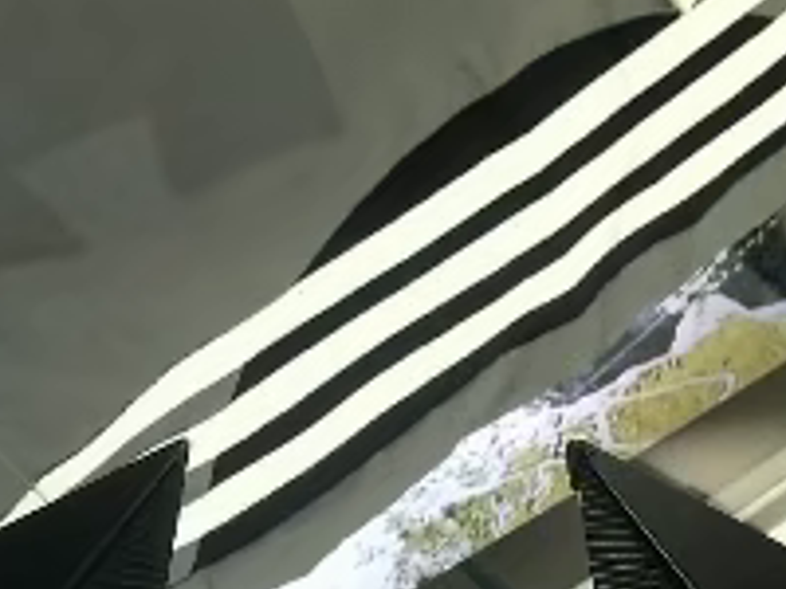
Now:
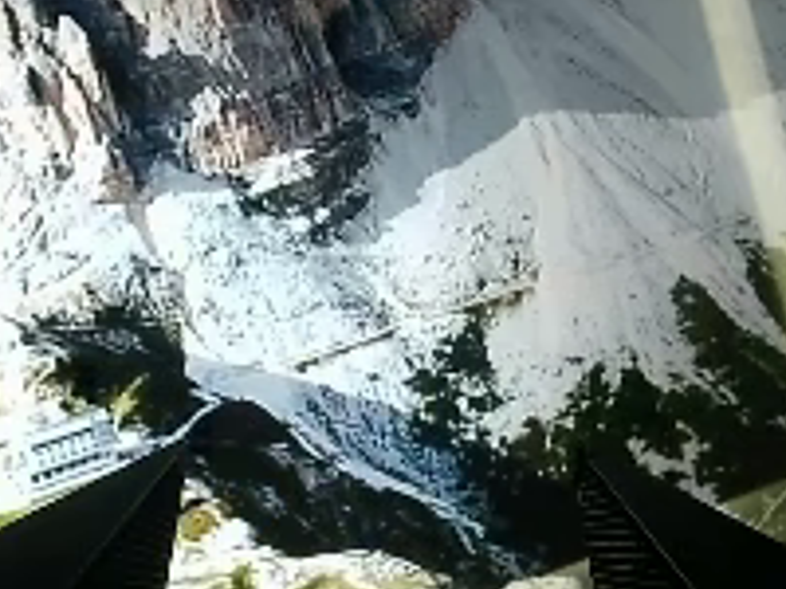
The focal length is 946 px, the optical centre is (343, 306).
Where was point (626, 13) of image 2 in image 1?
out of view
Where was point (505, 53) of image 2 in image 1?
out of view
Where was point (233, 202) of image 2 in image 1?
out of view
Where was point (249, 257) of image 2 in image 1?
out of view
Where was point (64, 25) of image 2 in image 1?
out of view
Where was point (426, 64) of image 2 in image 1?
out of view
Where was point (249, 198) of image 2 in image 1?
out of view
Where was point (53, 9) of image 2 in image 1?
out of view
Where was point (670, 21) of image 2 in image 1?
out of view
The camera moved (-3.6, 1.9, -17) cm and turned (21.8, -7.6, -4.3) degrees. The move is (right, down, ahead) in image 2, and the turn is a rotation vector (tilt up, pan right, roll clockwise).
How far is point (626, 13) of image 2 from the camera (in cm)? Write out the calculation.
Same point in image 1: out of view, so can't triangulate
Estimated depth ≈ 47.7 cm
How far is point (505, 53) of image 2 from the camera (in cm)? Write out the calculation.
Same point in image 1: out of view, so can't triangulate
Estimated depth ≈ 46.9 cm
